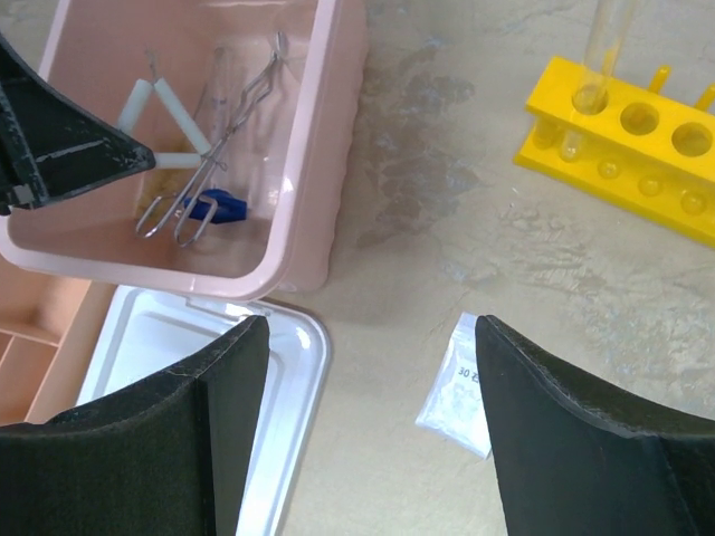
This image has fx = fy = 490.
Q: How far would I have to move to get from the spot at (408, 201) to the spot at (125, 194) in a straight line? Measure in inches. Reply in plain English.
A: They're about 9.5 inches apart.
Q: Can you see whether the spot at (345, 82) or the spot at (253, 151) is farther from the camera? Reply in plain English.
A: I think the spot at (253, 151).
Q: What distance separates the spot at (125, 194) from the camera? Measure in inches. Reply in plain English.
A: About 16.6 inches from the camera.
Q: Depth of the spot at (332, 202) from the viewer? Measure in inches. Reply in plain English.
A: 15.7 inches.
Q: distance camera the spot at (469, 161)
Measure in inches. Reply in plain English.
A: Approximately 16.0 inches.
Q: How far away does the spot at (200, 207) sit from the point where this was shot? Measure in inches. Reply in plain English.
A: That's 16.6 inches.
